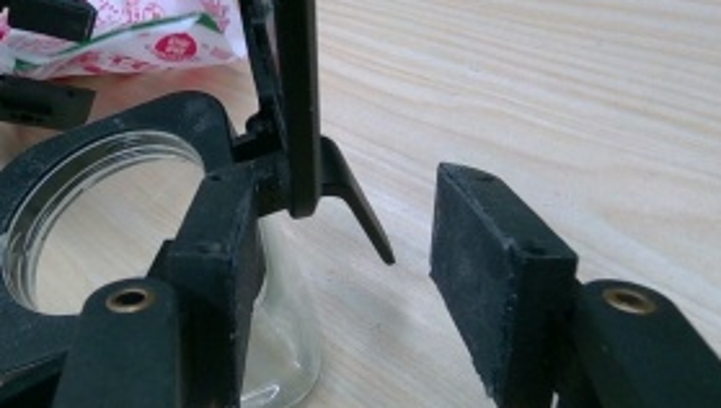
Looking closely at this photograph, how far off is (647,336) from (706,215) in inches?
6.19

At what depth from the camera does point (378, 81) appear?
0.266m

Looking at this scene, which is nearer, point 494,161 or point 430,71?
point 494,161

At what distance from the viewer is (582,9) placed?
0.885 feet

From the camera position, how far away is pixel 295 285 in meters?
0.209

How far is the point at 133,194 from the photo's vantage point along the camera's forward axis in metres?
0.250

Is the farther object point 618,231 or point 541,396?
point 618,231

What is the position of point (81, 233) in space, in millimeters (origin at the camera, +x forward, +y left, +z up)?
(242, 126, -14)

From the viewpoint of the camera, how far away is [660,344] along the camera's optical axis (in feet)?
0.215

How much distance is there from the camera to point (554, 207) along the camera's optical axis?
8.30 inches

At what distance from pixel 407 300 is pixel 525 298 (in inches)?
4.90

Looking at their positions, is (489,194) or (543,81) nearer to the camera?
(489,194)

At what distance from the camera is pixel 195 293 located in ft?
0.235

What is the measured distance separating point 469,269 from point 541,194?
0.134m

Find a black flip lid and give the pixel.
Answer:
(275, 29)

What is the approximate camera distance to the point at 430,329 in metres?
0.192

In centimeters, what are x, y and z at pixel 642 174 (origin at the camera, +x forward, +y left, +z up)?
(21.3, -10.1, 1.1)

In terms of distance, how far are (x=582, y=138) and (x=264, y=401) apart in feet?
0.504
